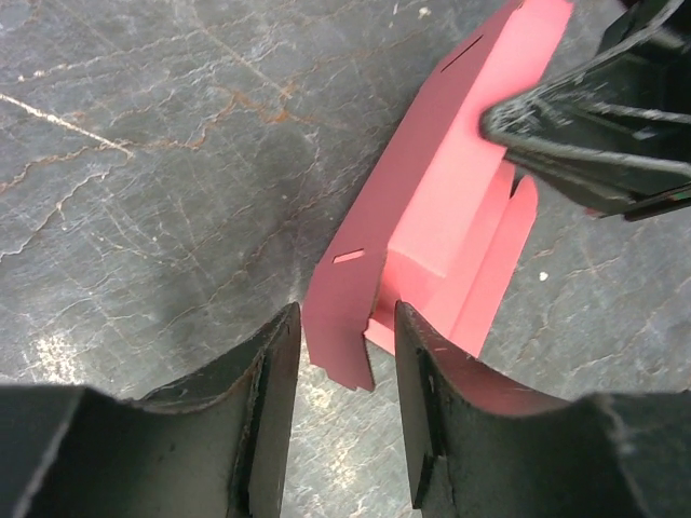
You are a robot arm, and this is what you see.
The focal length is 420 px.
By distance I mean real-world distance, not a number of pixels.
> What's the straight distance from the spot at pixel (x=216, y=42) over to the spot at pixel (x=285, y=346)?
approximately 184 mm
> Checking: how far is the spot at pixel (x=285, y=346) from my camera right now?
approximately 112 mm
> Has the spot at pixel (x=266, y=464) got more than 61 mm of space between it and the camera? Yes or no?
yes
> depth check: the spot at pixel (x=28, y=335) beyond the spot at pixel (x=216, y=42)? Yes or no?
no
